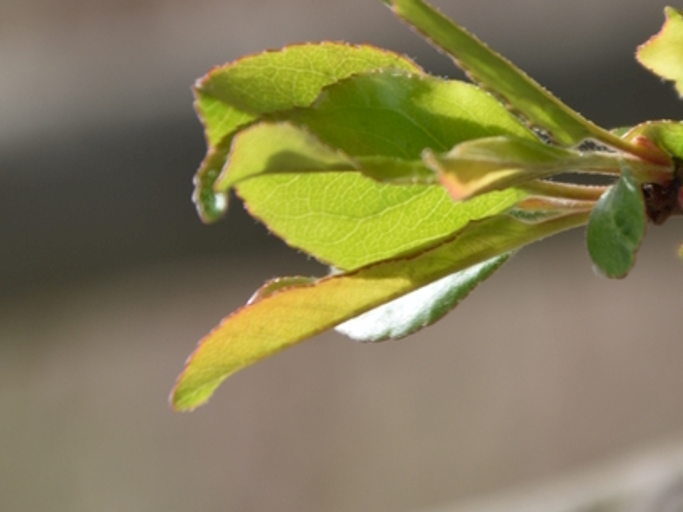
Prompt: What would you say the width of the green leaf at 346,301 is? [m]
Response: 0.010 metres

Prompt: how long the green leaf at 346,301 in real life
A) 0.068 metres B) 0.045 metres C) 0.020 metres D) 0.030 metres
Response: D

